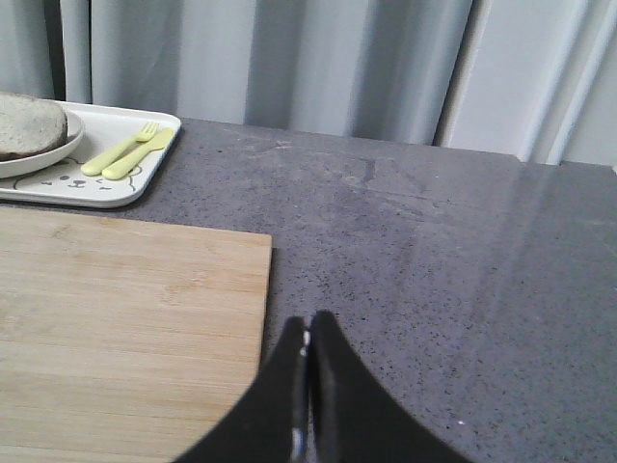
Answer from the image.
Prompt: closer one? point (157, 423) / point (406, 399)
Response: Point (157, 423).

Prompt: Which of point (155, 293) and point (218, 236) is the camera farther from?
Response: Point (218, 236).

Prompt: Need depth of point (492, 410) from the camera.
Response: 12.3 in.

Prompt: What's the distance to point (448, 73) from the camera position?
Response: 28.0 in.

